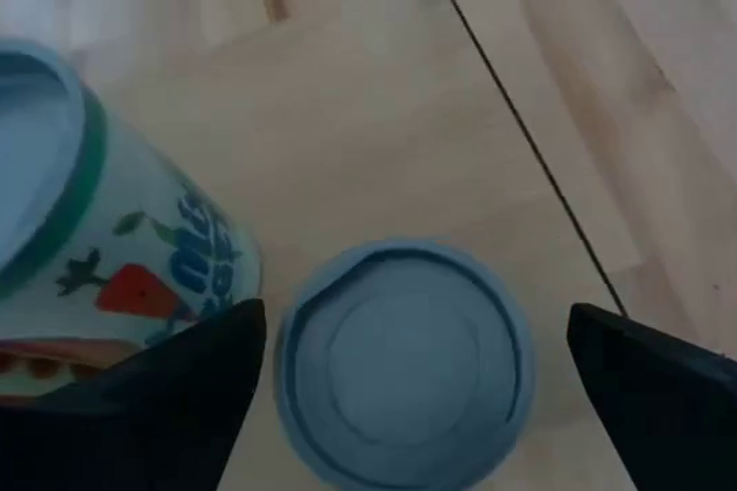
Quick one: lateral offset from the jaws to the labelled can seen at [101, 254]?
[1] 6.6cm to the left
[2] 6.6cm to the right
1

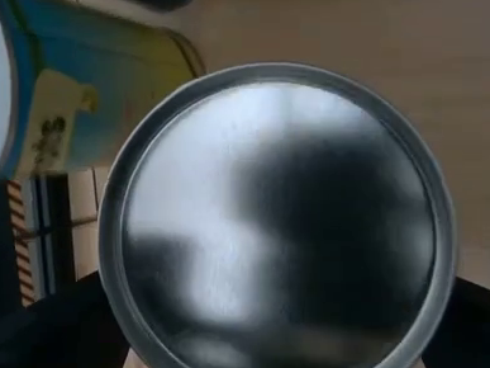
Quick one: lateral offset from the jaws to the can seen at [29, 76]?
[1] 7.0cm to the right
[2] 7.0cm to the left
2

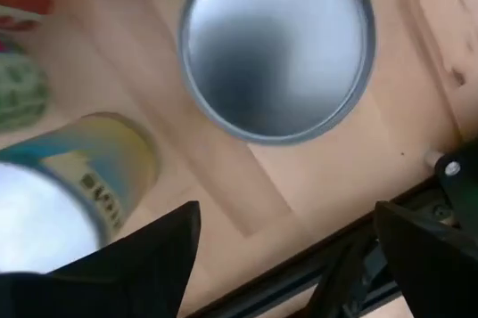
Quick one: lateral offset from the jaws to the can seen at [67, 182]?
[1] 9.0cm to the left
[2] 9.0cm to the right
1

